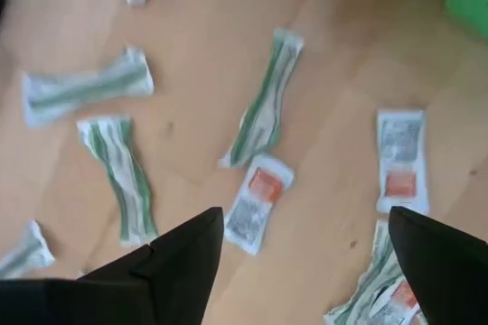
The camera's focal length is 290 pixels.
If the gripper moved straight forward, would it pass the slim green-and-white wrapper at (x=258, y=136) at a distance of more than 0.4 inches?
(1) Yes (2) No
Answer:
(1)
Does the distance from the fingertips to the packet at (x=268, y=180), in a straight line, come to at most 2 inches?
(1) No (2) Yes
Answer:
(1)
